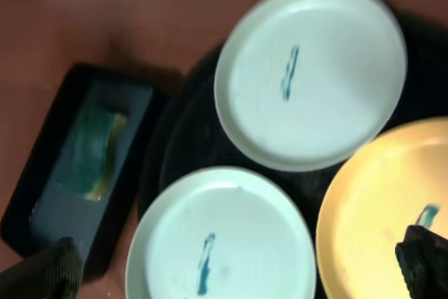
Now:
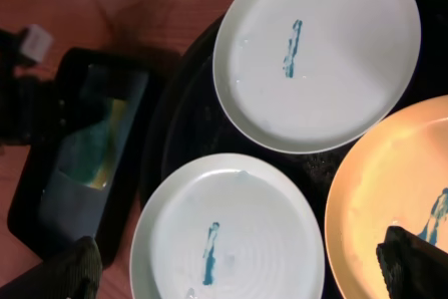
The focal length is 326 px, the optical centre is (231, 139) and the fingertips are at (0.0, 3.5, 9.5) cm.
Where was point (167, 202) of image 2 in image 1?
[165, 213]
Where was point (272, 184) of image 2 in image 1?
[266, 199]
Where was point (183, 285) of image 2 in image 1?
[178, 295]
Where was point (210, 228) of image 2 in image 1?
[206, 239]
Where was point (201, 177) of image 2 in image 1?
[199, 189]
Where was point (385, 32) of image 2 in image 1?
[374, 61]
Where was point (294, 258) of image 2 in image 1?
[287, 270]
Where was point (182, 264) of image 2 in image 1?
[177, 274]
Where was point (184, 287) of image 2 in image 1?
[178, 297]
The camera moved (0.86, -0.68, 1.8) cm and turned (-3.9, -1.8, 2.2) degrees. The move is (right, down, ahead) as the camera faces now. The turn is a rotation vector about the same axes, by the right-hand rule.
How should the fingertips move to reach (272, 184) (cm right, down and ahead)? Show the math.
In image 1: (266, 199)
Lens distortion: small
Without the rotation = (266, 199) rotated by (3.9, 1.8, -2.2) degrees = (278, 175)
Shift in y = 175 - 184 = -9 px, too small to triangulate
Depth ≈ 30.1 cm
Right of the camera = (x - centre x) × depth / focal length = (272 - 231) × 30.1 / 326 = 3.8 cm
Down from the camera = (y - centre y) × depth / focal length = (184 - 139) × 30.1 / 326 = 4.2 cm
From the fingertips = (right, down, depth) - fingertips = (3.8, 4.2, 30.1) - (0.0, 3.5, 9.5) = (3.8, 0.7, 20.6) cm
If I closed now, would that point be between the fingertips? no
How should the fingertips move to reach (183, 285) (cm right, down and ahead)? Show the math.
In image 1: (178, 295)
Lens distortion: small
Without the rotation = (178, 295) rotated by (3.9, 1.8, -2.2) degrees = (195, 270)
Shift in y = 270 - 285 = -15 px
Pixels from centre = 270 - 139 = 131 px
Depth = (focal length × move down - pixels from centre × move ahead) / shift = (326 × (-0.68) - 131 × 1.8) / (-15) = (-221.68 - 235.8) / (-15) = -457.48 / (-15) = 30.5 cm
Right of the camera = (x - centre x) × depth / focal length = (183 - 231) × 30.5 / 326 = -4.5 cm
Down from the camera = (y - centre y) × depth / focal length = (285 - 139) × 30.5 / 326 = 13.7 cm
From the fingertips = (right, down, depth) - fingertips = (-4.5, 13.7, 30.5) - (0.0, 3.5, 9.5) = (-4.5, 10.2, 21.0) cm
If I closed now, would that point be between the fingertips? no
